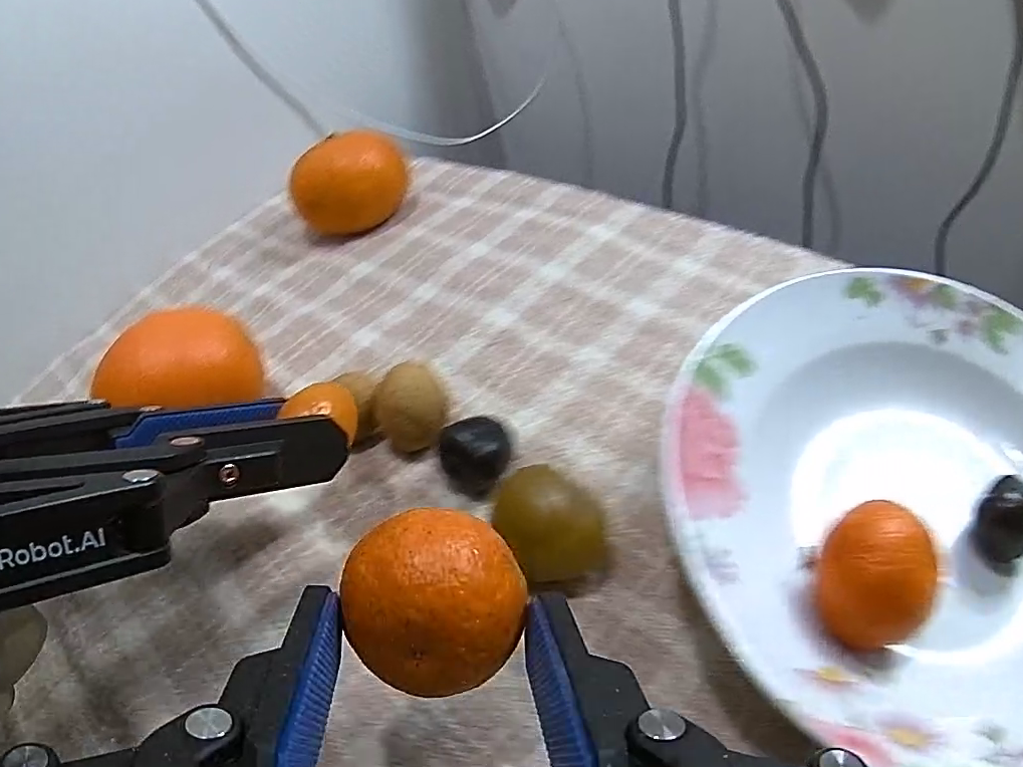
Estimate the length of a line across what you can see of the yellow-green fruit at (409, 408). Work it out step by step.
Real span ≈ 2.7 cm
Endpoints: (384, 434), (439, 379)
Apparent span = √((439 − 384)² + (434 − 379)²) = 78 px
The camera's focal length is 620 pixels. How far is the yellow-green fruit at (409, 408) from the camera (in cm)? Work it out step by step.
Depth = focal length × real span ÷ apparent span = 620 × 2.7 ÷ 78 = 21.5 cm
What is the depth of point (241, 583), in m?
0.203
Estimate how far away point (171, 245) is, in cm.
39.7
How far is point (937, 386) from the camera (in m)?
0.160
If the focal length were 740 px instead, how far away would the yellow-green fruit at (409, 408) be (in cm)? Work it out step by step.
Depth = focal length × real span ÷ apparent span = 740 × 2.7 ÷ 78 = 25.6 cm
